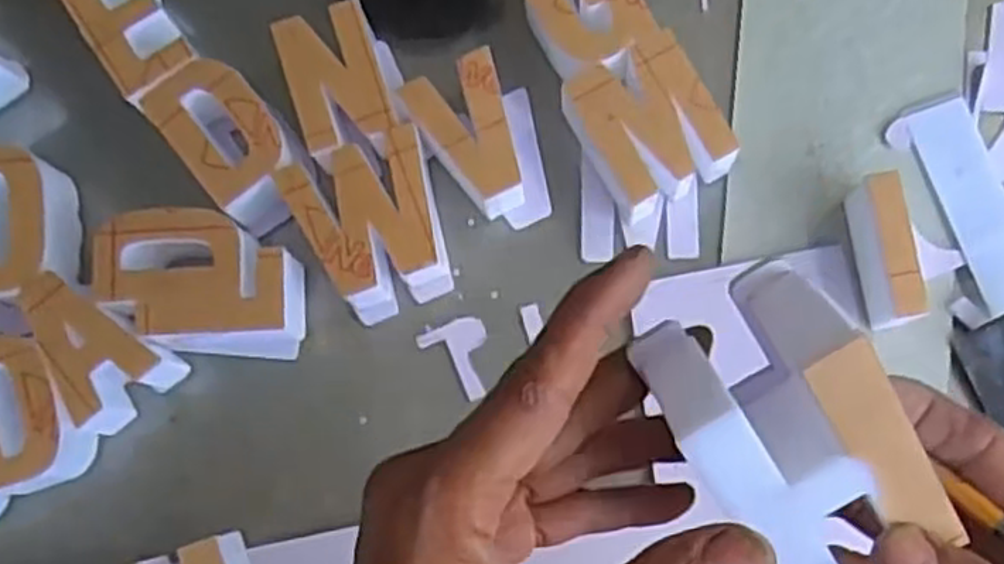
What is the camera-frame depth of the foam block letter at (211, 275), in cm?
55.0
